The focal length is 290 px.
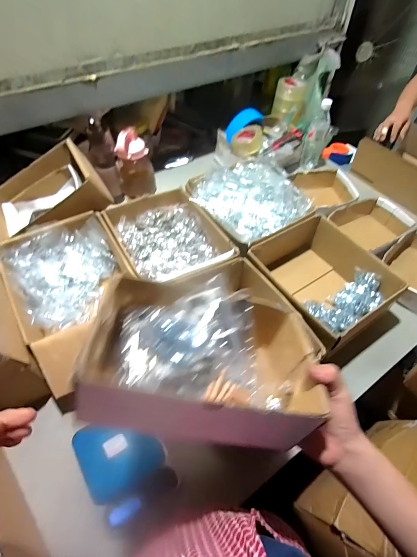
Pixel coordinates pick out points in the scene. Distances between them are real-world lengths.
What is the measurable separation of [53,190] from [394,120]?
1.151 meters

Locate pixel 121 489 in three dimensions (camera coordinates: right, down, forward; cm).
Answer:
(-15.9, 39.1, 49.4)

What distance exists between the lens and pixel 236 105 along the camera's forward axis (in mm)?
1374

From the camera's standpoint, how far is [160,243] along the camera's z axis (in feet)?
2.768

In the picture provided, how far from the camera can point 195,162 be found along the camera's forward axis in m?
1.180

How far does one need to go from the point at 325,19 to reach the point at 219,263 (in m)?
1.037

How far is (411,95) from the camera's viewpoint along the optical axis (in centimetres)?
108.1

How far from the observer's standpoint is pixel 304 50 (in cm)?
114.0

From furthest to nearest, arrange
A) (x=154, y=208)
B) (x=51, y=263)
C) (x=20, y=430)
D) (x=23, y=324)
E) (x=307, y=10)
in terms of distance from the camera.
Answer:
(x=307, y=10)
(x=154, y=208)
(x=51, y=263)
(x=23, y=324)
(x=20, y=430)

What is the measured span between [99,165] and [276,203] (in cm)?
55.2

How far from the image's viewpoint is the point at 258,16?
98.5 centimetres

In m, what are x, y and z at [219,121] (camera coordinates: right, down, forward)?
(0.058, -0.691, 1.388)

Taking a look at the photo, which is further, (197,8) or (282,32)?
(282,32)

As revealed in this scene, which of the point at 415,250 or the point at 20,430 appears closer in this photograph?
the point at 20,430

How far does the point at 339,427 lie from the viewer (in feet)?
0.992

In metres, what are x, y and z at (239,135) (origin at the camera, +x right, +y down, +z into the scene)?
(0.115, -0.498, 1.095)

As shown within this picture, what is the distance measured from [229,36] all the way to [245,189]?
51.2 cm

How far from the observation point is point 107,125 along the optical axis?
968 millimetres

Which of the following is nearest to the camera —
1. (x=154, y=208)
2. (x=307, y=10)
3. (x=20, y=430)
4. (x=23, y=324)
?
(x=20, y=430)

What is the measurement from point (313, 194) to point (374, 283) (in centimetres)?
52.1

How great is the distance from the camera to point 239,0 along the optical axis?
36.56 inches

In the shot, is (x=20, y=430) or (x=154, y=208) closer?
(x=20, y=430)

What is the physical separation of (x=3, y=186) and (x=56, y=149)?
181 millimetres
